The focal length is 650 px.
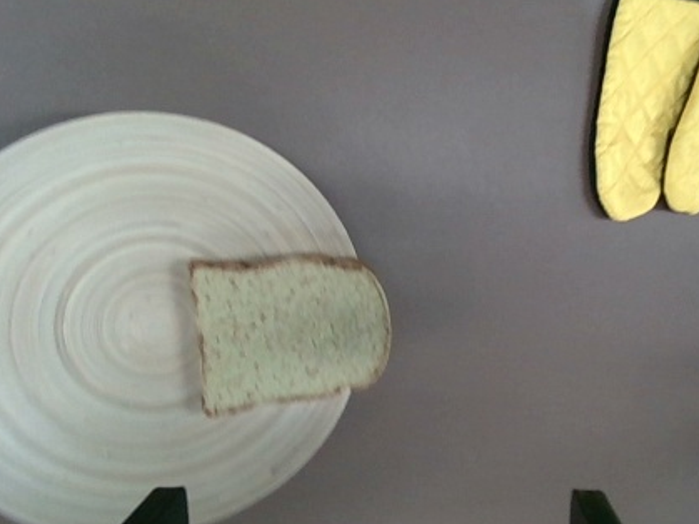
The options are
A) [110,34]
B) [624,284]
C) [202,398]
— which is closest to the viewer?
[110,34]

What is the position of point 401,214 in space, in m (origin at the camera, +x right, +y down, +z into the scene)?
(0.046, -0.041, 0.563)

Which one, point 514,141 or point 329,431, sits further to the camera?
point 514,141

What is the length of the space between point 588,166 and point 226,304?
38.2 centimetres

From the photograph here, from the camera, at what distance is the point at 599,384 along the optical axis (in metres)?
0.681

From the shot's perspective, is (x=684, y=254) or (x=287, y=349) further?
(x=684, y=254)

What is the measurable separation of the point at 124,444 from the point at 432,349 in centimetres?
27.0

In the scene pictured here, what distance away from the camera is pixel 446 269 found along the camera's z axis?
1.930ft

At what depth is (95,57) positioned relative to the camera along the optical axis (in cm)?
46.1

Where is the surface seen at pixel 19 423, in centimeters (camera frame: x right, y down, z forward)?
(-22.2, 11.0, 45.9)

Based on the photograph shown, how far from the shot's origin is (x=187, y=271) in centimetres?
49.1

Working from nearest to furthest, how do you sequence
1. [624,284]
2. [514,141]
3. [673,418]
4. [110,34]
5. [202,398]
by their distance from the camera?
[110,34] < [202,398] < [514,141] < [624,284] < [673,418]

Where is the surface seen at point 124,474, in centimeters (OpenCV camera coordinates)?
(-16.6, 15.9, 49.5)

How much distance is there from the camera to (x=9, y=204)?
42.8cm

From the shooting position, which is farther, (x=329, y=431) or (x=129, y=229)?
(x=329, y=431)

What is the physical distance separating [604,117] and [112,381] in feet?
1.626

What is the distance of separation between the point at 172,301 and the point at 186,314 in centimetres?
1.4

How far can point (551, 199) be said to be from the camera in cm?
62.0

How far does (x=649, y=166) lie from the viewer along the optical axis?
0.637m

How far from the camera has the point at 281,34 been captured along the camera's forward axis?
0.502 m

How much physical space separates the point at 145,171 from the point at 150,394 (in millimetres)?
166

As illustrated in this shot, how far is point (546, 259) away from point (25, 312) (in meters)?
0.447

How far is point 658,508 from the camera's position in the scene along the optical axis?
75.5cm
